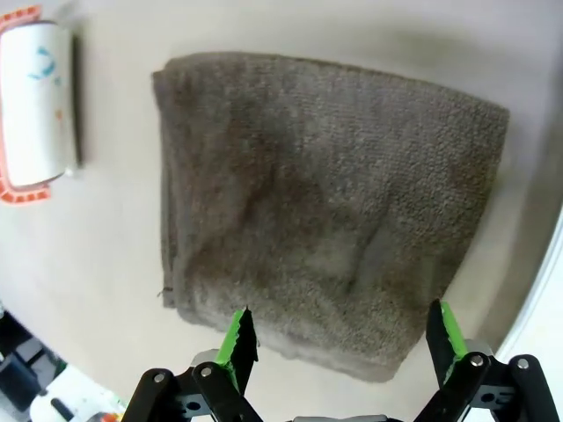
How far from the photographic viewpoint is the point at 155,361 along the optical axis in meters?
0.272

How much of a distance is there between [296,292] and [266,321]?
2.9 centimetres

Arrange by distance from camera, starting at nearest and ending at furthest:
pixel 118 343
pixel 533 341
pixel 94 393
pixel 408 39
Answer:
pixel 408 39 → pixel 533 341 → pixel 118 343 → pixel 94 393

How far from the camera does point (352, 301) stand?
0.156m

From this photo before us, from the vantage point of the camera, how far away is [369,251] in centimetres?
14.3

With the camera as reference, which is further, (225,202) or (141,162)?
(141,162)

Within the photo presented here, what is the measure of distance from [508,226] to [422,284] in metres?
0.050

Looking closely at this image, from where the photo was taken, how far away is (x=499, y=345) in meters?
0.142

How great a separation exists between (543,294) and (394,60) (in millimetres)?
139

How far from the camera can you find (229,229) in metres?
0.166

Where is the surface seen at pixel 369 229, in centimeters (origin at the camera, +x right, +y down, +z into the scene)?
(4.2, 0.4, 13.9)

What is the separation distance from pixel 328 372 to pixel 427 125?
161 millimetres

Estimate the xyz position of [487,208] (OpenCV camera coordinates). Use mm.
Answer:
(94, -5, 122)

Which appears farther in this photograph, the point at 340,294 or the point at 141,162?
the point at 141,162

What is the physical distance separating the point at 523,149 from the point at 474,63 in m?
0.042

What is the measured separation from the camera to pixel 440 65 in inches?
4.31

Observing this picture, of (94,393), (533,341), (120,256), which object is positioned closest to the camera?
(533,341)

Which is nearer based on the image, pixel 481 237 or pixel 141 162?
pixel 481 237

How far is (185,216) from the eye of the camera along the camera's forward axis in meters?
0.175

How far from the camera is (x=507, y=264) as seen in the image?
0.126 m

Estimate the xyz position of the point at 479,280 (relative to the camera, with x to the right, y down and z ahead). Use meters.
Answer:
(0.100, 0.030, 0.135)

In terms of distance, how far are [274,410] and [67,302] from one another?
0.258 meters

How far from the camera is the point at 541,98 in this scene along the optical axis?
0.311 feet
